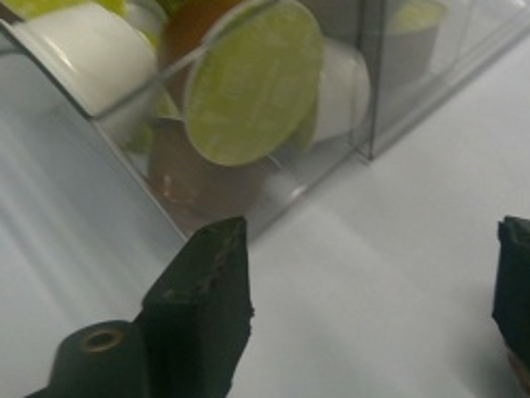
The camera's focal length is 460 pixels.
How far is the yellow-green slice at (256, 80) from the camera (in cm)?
13.5
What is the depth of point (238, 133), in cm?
14.2
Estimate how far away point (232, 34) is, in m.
0.116
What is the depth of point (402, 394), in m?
0.164
